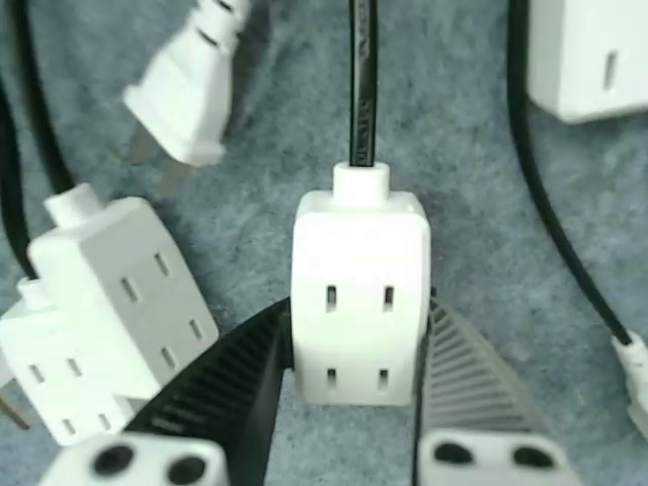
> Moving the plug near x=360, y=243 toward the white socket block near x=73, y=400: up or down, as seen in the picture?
down
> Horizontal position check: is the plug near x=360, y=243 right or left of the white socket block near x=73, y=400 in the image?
right
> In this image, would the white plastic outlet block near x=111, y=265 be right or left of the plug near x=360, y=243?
left
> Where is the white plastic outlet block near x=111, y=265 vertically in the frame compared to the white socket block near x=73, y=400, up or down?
up
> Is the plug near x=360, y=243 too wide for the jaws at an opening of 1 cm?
yes
